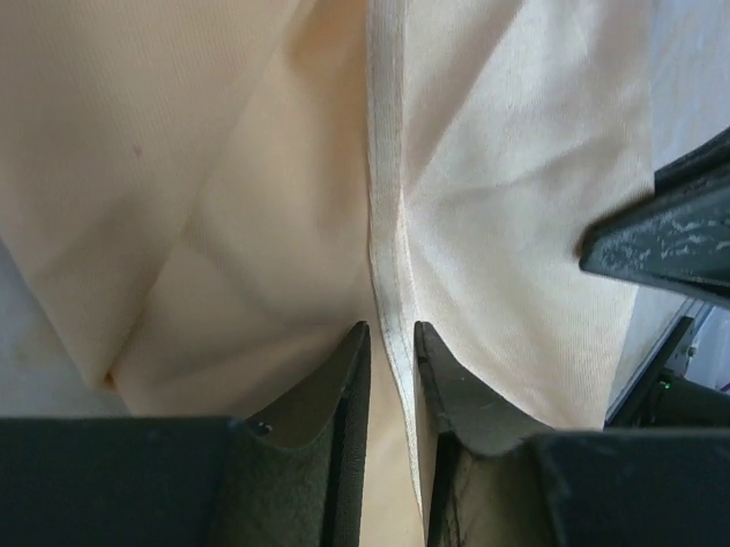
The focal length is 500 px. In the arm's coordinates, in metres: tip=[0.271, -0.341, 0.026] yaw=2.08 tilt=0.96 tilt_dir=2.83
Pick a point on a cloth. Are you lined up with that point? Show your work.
Cloth: at (238, 205)
Where the gripper would land, going straight down: (389, 333)
Error right in the image: about -0.044 m
Error up in the image: about 0.043 m
Image right, in the arm's axes = (cos(yaw), sin(yaw)) = (cos(2.08), sin(2.08)) = (-0.487, 0.873)
Image up, in the arm's axes = (-sin(yaw), cos(yaw)) = (-0.873, -0.487)
Move = error right * image right + error up * image up = -0.044 * (-0.487, 0.873) + 0.043 * (-0.873, -0.487) = (-0.016, -0.059) m
Target = tip + move = (0.271, -0.341) + (-0.016, -0.059) = (0.255, -0.400) m
Length of the move = sqrt((-0.016)^2 + (-0.059)^2) = 0.061 m
Lined up (within 0.02 m)? 0.061 >= 0.02, so no
